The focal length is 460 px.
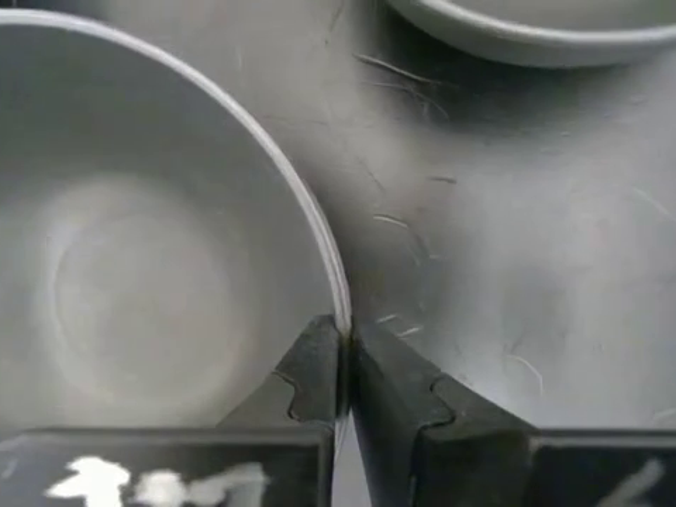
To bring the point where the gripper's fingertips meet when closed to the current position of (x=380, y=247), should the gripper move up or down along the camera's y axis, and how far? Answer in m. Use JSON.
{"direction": "up", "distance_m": 0.022}

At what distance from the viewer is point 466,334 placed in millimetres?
167

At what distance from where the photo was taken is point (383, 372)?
7.6 centimetres

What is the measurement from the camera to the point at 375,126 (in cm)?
16.3

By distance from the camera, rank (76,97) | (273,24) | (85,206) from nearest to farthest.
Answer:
(76,97) < (85,206) < (273,24)

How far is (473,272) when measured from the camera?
164mm

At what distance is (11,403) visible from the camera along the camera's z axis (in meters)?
0.137

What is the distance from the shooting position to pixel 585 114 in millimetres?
156

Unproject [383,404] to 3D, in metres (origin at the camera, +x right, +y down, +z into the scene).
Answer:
(0.007, 0.024, 0.074)

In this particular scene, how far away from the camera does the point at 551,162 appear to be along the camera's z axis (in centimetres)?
15.8

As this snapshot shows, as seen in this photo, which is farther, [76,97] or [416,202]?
[416,202]

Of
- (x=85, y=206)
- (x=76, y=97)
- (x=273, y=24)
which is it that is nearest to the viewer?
(x=76, y=97)

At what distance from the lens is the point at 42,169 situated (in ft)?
0.424

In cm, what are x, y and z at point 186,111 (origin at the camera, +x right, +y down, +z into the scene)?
(-3.7, -3.4, 10.7)

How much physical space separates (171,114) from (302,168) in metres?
0.063

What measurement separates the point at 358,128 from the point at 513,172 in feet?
0.179

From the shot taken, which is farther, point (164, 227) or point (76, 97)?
point (164, 227)

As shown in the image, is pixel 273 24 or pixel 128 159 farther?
pixel 273 24

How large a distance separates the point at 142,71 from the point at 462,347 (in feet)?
0.440

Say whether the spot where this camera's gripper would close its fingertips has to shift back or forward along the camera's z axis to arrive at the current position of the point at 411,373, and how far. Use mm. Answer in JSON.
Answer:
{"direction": "back", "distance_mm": 35}

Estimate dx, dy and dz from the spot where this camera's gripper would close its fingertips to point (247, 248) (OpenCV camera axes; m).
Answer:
(-0.027, -0.021, 0.022)

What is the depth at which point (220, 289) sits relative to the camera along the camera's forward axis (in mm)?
141

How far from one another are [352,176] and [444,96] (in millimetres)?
41

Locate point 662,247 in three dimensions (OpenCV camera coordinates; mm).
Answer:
(105, -2, 158)

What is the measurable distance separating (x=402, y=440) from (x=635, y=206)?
0.437 feet

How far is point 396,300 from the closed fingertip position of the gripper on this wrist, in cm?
6.2

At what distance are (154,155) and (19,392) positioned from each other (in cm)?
9.1
